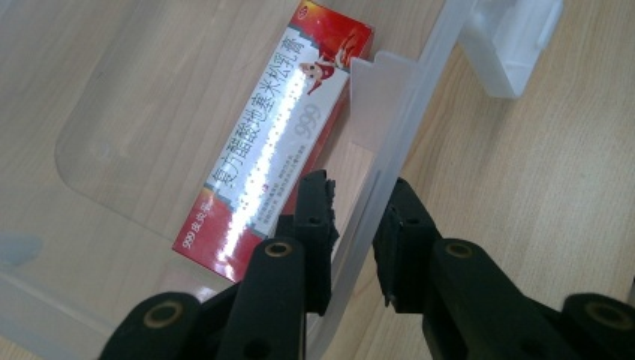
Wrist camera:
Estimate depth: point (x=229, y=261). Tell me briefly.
Somewhere near 15.3 cm.
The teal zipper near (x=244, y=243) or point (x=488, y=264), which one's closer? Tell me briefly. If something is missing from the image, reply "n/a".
n/a
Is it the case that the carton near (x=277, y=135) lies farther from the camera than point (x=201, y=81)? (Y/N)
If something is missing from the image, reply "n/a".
N
